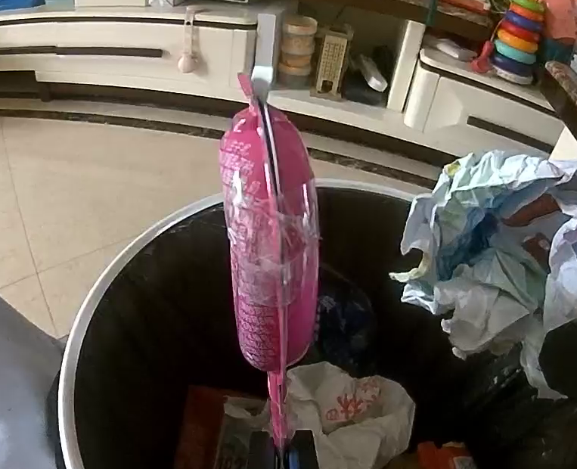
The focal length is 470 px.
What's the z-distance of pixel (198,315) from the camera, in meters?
0.228 meters or so.

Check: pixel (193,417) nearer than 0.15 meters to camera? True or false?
false

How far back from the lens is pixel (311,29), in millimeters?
1136 millimeters.

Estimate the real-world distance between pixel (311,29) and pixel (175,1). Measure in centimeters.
Somewhere around 36.7 centimeters.

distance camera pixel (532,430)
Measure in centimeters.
Approximately 19.3 centimeters.

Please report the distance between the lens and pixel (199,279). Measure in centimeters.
It's about 21.8 centimeters away.

